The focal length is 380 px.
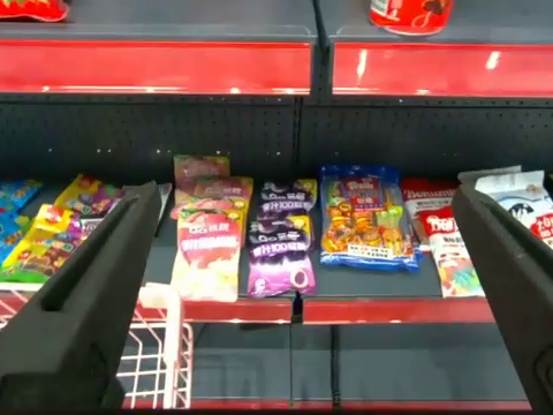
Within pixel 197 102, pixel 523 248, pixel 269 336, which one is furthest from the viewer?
pixel 269 336

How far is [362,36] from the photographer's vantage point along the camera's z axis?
0.961ft

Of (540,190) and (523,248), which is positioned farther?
(540,190)

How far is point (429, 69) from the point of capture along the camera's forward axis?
0.980 feet

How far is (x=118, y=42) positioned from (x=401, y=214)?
0.535 metres

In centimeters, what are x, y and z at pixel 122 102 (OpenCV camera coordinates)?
(-26.6, -18.3, 65.8)

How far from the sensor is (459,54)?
29.4cm

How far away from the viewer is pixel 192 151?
735 mm

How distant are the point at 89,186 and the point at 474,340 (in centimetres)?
98.4

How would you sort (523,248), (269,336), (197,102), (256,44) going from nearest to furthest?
(523,248) → (256,44) → (197,102) → (269,336)

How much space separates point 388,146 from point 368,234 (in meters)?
0.199

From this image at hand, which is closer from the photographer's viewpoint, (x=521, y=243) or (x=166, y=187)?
(x=521, y=243)

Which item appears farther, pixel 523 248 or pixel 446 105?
pixel 446 105

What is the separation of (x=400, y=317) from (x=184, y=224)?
39.5 centimetres

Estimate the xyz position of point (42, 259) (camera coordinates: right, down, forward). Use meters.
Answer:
(-0.382, 0.086, 0.614)

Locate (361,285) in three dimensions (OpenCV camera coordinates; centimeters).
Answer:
(13.9, 12.8, 60.8)

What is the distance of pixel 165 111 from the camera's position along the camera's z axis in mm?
675

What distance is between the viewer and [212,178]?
760mm

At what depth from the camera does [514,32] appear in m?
0.297

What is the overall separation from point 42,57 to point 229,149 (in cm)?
43.9

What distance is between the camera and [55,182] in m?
0.767

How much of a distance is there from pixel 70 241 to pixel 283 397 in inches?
22.23

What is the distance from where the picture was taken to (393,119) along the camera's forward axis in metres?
0.688
